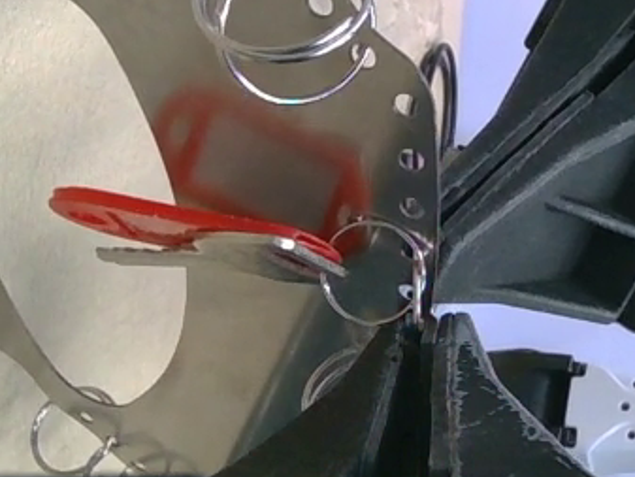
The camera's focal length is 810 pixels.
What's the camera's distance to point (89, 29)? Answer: About 24.9 centimeters.
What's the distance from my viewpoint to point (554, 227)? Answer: About 17.4 centimeters.
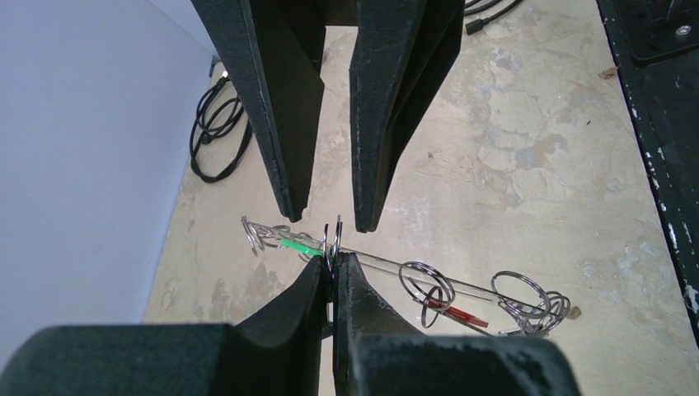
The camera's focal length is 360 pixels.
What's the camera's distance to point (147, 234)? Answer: About 66.1 centimeters.
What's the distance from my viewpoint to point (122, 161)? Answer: About 64.3 centimeters.
